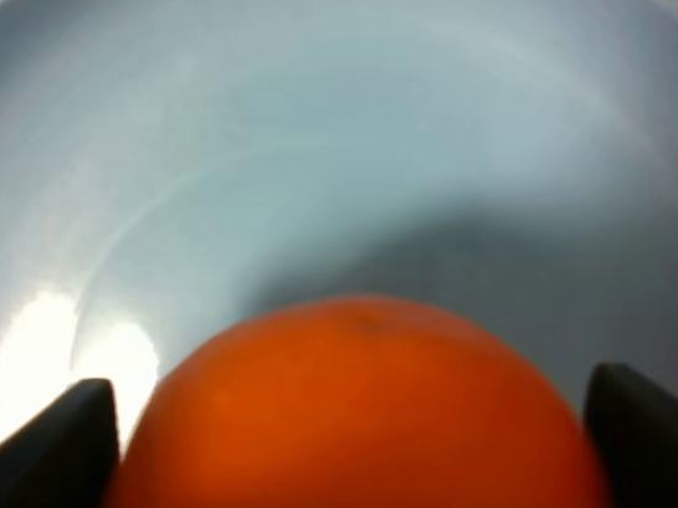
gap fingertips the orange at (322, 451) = 0.03 m
